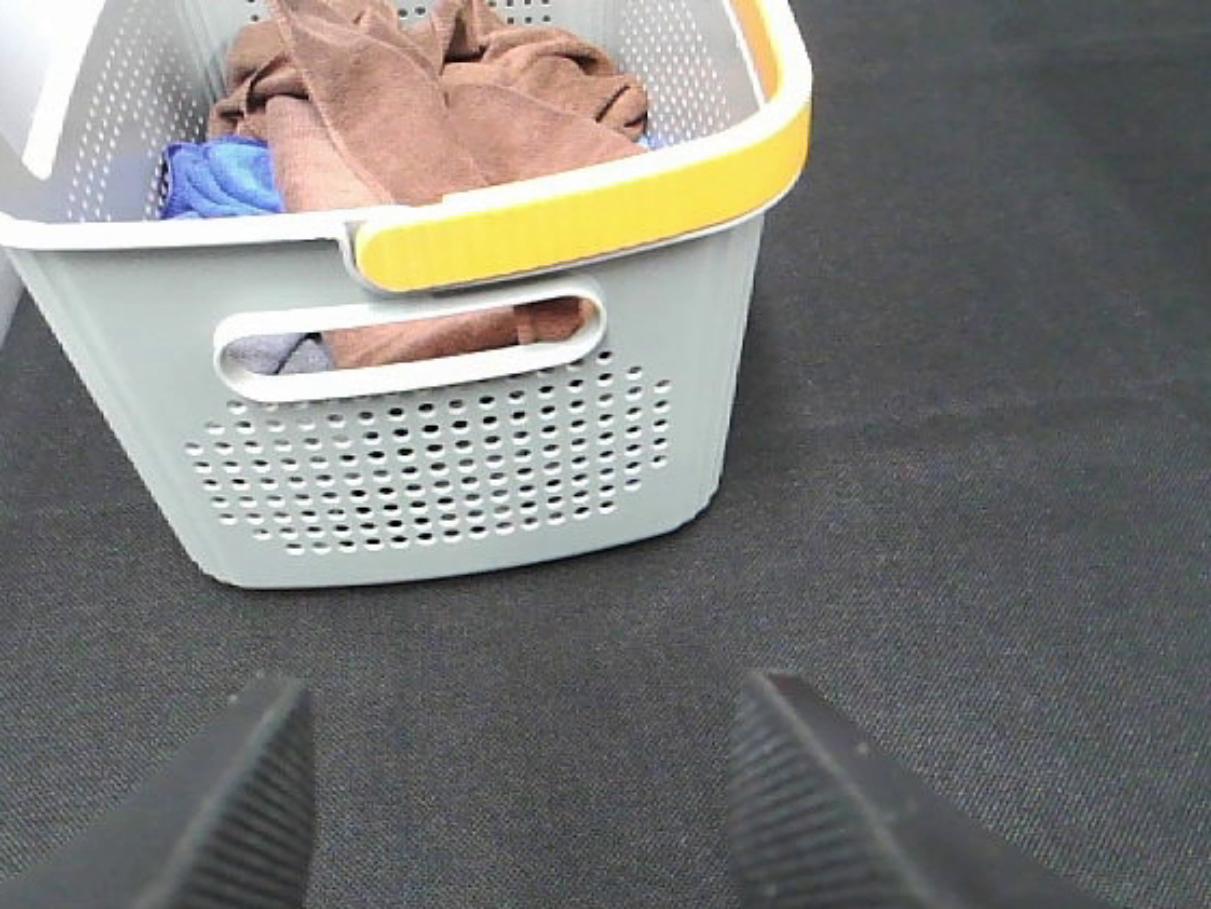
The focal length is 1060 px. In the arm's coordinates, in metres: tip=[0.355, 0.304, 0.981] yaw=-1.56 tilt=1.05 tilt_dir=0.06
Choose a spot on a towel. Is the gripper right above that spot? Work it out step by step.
Towel: at (424, 111)
Where the gripper would land: below the image
Offset right in the image ≈ -0.055 m
Offset up in the image ≈ 0.400 m
Image right, in the arm's axes = (cos(yaw), sin(yaw)) = (cos(-1.56), sin(-1.56)) = (0.011, -1.000)
Image up, in the arm's axes = (-sin(yaw), cos(yaw)) = (1.000, 0.011)
Move = offset right × image right + offset up × image up = -0.055 × (0.011, -1.000) + 0.400 × (1.000, 0.011) = (0.399, 0.059) m
New position = tip + move = (0.355, 0.304) + (0.399, 0.059) = (0.754, 0.363) m
Distance to move = √(0.399² + 0.059²) = 0.403 m
Lined up (within 0.02 m)? 0.403 ≥ 0.02, so no
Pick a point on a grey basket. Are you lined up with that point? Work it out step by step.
Grey basket: at (454, 473)
Where the gripper would land: below the image
Offset right in the image ≈ -0.034 m
Offset up in the image ≈ 0.189 m
Image right, in the arm's axes = (cos(yaw), sin(yaw)) = (cos(-1.56), sin(-1.56)) = (0.011, -1.000)
Image up, in the arm's axes = (-sin(yaw), cos(yaw)) = (1.000, 0.011)
Move = offset right × image right + offset up × image up = -0.034 × (0.011, -1.000) + 0.189 × (1.000, 0.011) = (0.189, 0.036) m
New position = tip + move = (0.355, 0.304) + (0.189, 0.036) = (0.544, 0.340) m
Distance to move = √(0.189² + 0.036²) = 0.192 m
Lined up (within 0.02 m)? 0.192 ≥ 0.02, so no
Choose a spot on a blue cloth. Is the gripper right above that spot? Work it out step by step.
Blue cloth: at (212, 180)
Where the gripper would land: below the image
Offset right in the image ≈ -0.154 m
Offset up in the image ≈ 0.371 m
Image right, in the arm's axes = (cos(yaw), sin(yaw)) = (cos(-1.56), sin(-1.56)) = (0.011, -1.000)
Image up, in the arm's axes = (-sin(yaw), cos(yaw)) = (1.000, 0.011)
Move = offset right × image right + offset up × image up = -0.154 × (0.011, -1.000) + 0.371 × (1.000, 0.011) = (0.369, 0.158) m
New position = tip + move = (0.355, 0.304) + (0.369, 0.158) = (0.724, 0.462) m
Distance to move = √(0.369² + 0.158²) = 0.401 m
Lined up (within 0.02 m)? 0.401 ≥ 0.02, so no
